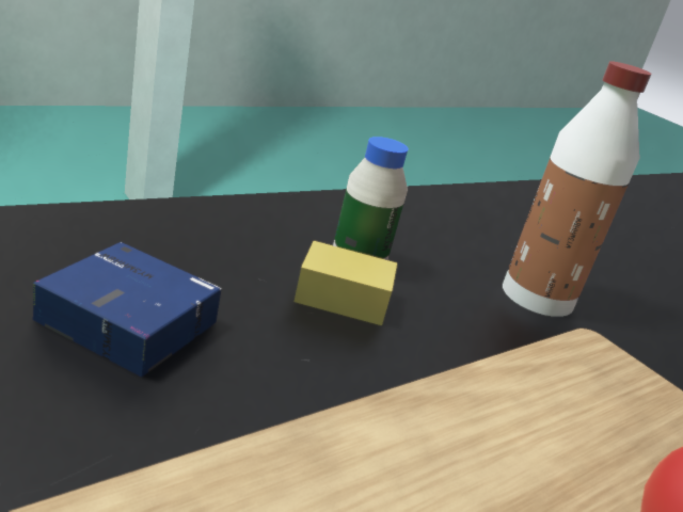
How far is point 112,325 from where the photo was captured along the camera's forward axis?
1.244ft

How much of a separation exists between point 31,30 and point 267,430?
238.4 centimetres

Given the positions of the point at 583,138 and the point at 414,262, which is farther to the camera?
the point at 414,262

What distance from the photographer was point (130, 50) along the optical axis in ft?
8.496

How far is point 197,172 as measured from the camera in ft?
7.463

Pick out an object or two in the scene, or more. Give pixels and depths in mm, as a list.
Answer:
- block (346,283): 474 mm
- bottle (374,200): 511 mm
- box (126,306): 393 mm

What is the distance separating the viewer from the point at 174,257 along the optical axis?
19.87 inches

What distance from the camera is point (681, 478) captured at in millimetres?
316

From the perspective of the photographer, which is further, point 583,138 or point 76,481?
point 583,138

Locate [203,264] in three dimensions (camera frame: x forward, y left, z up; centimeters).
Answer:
(50.5, 10.0, -0.6)

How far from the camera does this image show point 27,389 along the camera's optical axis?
35.8cm

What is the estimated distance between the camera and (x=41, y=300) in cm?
39.7

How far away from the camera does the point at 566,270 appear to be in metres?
0.530

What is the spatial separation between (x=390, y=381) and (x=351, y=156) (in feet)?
7.736

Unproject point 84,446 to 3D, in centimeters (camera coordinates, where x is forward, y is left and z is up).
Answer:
(33.3, 12.3, -9.1)

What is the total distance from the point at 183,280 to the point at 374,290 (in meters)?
0.128

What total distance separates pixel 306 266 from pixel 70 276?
0.151 m
